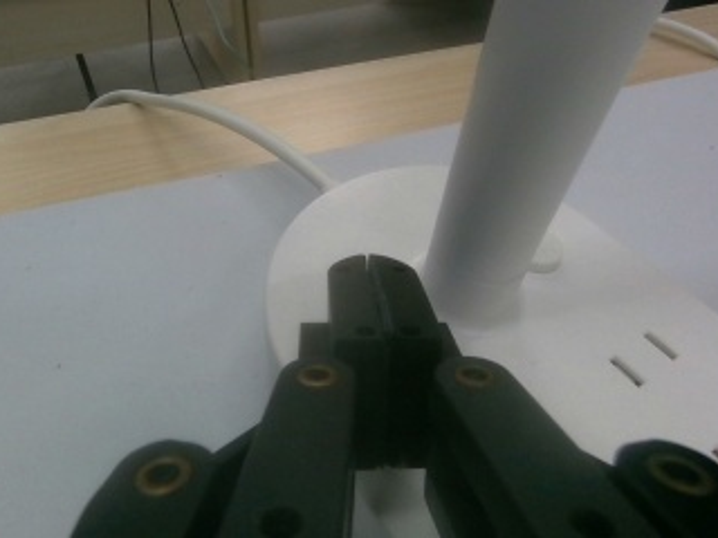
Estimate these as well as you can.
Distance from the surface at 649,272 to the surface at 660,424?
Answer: Straight line: 1.8 in.
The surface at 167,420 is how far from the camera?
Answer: It's roughly 5.0 in from the lens.
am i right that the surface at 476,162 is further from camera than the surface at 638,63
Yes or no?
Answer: No
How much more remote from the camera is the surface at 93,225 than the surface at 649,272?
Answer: Depth difference is 1.4 in.
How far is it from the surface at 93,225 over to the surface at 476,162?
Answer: They're about 5.6 in apart.
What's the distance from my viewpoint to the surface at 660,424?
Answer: The camera is 4.2 in from the surface at 660,424.
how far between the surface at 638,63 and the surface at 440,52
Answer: Around 4.9 in, point to point.
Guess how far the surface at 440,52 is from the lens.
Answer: It's roughly 12.4 in from the lens.
